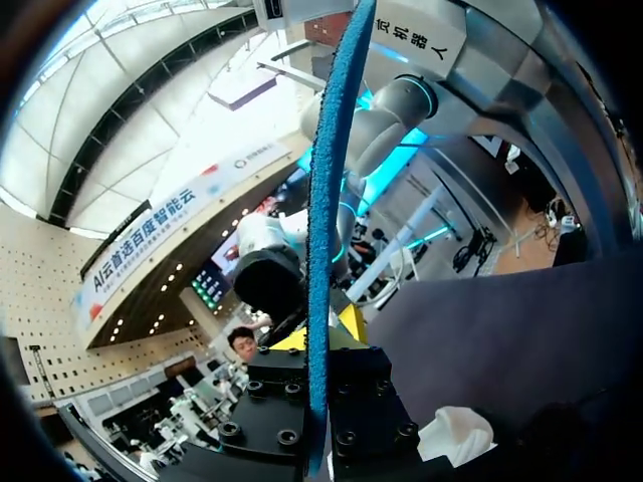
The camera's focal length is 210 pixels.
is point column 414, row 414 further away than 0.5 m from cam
nope
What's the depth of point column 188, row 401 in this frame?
3.62 m
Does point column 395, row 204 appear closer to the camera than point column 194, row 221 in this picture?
yep
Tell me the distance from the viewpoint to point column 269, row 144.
6.48 m
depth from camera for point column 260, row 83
1.63 m
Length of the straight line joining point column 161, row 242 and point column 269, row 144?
4.80 m
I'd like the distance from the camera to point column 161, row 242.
5.27 m
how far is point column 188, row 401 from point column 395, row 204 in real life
7.12 m
